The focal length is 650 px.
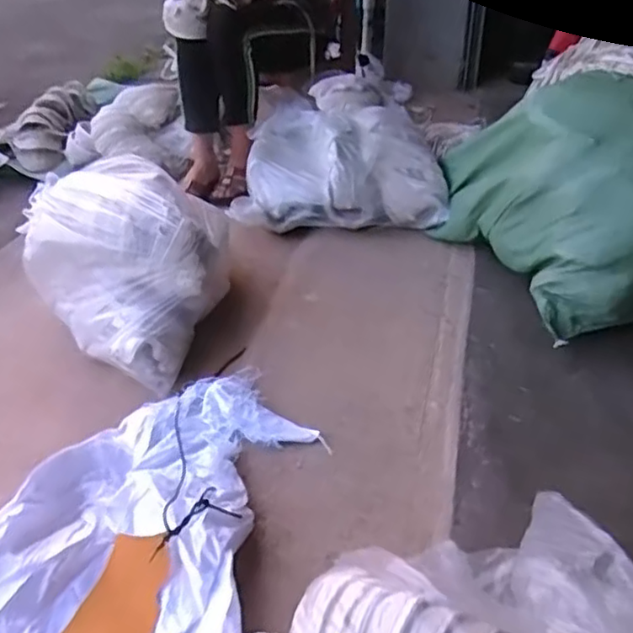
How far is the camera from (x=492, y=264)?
4.694ft

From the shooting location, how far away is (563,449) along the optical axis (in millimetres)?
1009

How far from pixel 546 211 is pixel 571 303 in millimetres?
175

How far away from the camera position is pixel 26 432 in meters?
1.167

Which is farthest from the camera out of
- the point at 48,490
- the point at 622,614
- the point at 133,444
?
the point at 133,444

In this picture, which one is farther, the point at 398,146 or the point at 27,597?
the point at 398,146

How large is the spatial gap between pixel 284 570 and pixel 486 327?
2.072 ft

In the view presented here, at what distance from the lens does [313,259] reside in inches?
62.72

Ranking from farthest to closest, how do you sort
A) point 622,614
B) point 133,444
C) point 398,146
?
point 398,146 > point 133,444 > point 622,614

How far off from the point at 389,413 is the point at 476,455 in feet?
0.558

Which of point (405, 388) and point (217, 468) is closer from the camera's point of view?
point (217, 468)

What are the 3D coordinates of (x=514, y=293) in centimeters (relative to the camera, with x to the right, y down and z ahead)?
(41.0, -4.8, 134.2)

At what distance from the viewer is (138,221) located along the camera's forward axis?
1217 millimetres

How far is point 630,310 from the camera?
118.0cm

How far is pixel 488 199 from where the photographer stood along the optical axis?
1.384 metres

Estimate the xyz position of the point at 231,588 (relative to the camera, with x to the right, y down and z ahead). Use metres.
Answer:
(-0.106, 0.339, 0.809)

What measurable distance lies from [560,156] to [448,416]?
51.5 cm

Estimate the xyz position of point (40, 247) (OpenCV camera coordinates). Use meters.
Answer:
(-0.563, -0.140, 1.327)

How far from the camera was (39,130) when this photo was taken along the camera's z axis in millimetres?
2345

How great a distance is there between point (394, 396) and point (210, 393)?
324mm

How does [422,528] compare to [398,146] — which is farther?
[398,146]

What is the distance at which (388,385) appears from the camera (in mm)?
1176

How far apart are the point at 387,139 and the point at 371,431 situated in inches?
31.44
